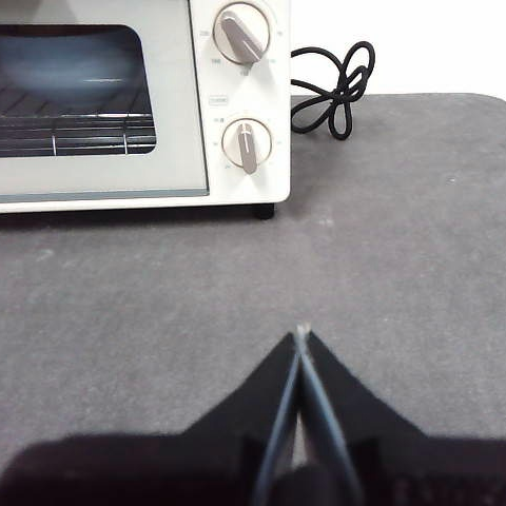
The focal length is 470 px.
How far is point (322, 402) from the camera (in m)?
0.092
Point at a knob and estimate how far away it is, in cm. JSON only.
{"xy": [241, 25], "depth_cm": 30.2}
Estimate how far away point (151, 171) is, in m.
0.359
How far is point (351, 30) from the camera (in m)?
0.698
